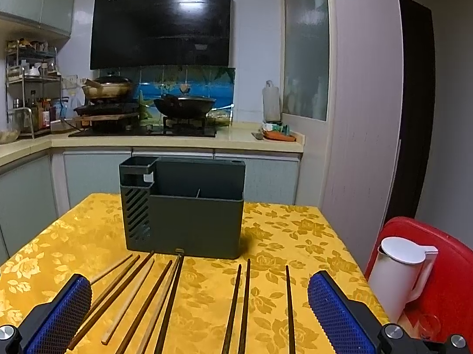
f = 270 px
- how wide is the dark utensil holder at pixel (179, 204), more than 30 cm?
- no
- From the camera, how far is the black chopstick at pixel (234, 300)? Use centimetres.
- It's about 36.6 cm away.
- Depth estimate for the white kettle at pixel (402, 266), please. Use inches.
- About 18.9 in from the camera.
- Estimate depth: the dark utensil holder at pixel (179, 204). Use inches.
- Approximately 17.2 in.
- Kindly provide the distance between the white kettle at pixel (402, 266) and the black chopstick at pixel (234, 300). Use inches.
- ~17.1 in
